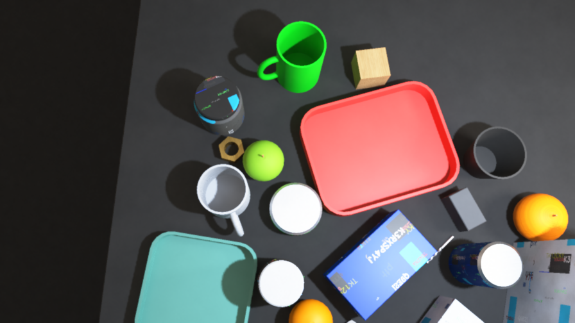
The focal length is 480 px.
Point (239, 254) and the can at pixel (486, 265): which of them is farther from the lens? point (239, 254)
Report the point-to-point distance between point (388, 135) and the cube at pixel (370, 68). ~12 centimeters
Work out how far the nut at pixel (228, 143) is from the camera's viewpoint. ~81 centimeters
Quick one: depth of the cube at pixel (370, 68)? ~81 centimeters
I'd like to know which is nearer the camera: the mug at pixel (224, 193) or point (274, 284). point (274, 284)
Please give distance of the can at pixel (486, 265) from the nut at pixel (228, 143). ~44 centimeters
